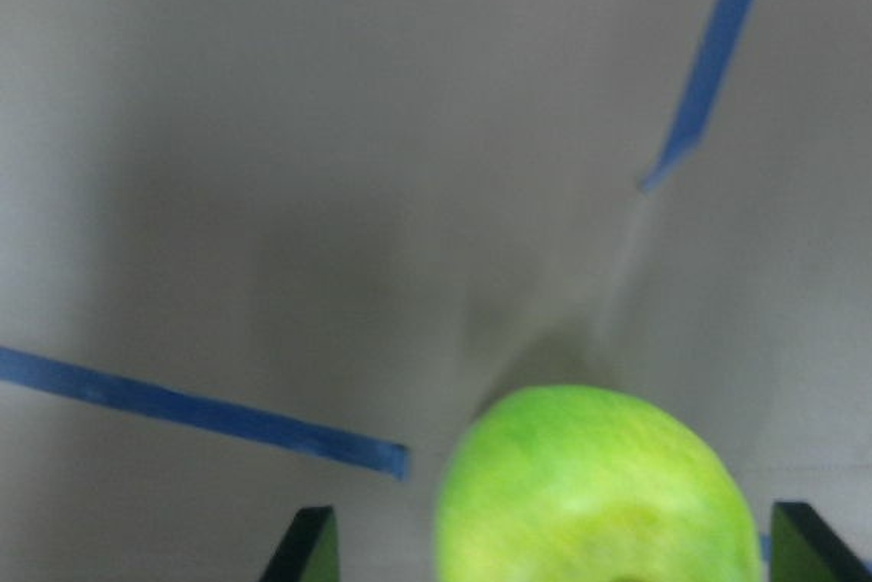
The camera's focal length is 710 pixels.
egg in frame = No.
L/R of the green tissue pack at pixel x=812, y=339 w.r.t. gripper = Not found.
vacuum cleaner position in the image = Not in the image.
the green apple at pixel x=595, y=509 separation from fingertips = 1 cm.
